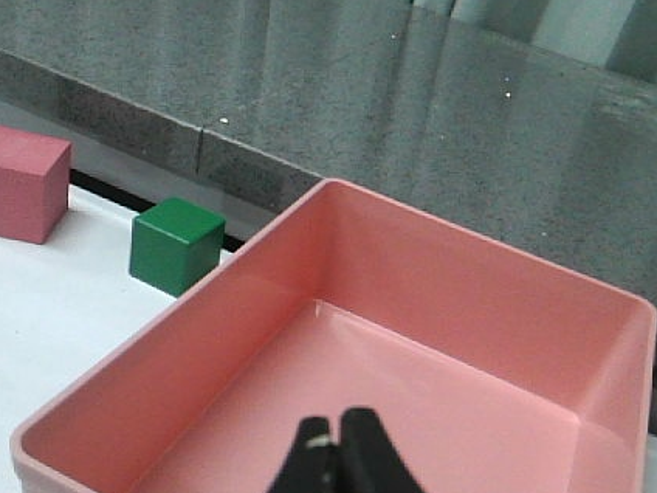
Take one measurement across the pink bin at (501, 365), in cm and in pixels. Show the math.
True size ≈ 29.4 cm
Opposite edges: (42, 410), (647, 417)
Size in the image = sqrt((647 - 42)^2 + (417 - 410)^2) = 605 px
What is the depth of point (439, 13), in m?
1.113
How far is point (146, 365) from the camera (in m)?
0.369
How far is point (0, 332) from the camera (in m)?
0.489
